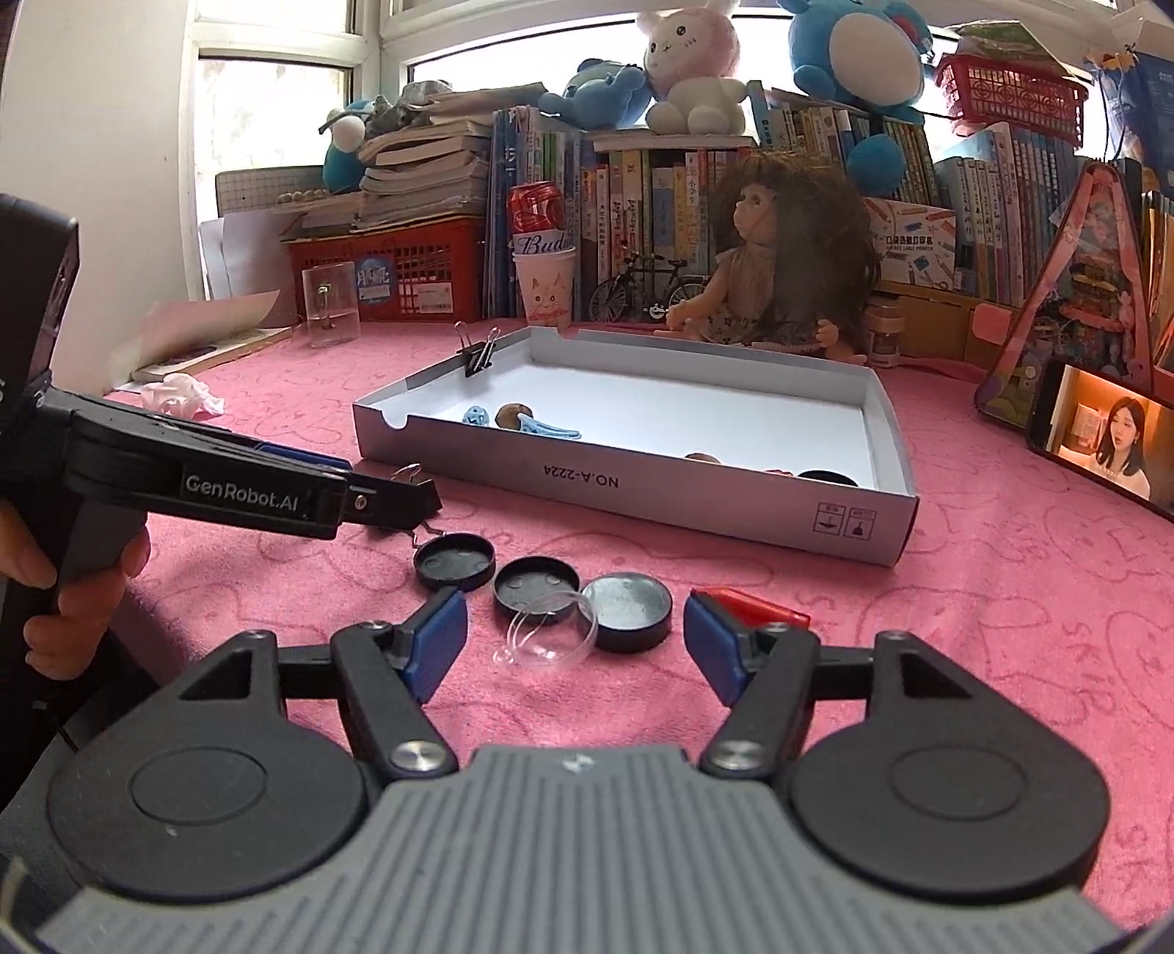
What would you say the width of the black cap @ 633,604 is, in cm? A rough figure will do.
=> 3
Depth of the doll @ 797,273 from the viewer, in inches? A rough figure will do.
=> 19
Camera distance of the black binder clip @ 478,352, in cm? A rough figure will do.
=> 40
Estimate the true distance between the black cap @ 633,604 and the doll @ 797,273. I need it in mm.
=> 420
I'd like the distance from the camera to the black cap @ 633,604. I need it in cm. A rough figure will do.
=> 19
